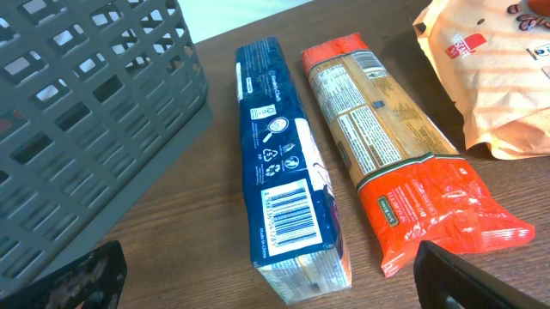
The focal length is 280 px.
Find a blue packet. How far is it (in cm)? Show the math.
Pixel: (284, 179)
Opposite edges: (242, 180), (322, 160)
Size in pixels = √((322 - 242)² + (180 - 160)²) = 82 px
True size ≈ 5.8 cm
Distance = focal length × true size / size in pixels = 280 × 5.8 / 82 = 19.8 cm
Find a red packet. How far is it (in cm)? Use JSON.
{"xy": [388, 147], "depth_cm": 23.3}
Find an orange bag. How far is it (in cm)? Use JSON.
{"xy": [490, 77], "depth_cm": 21.9}
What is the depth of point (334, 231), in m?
0.156
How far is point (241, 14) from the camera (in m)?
0.551
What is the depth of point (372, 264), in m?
0.205
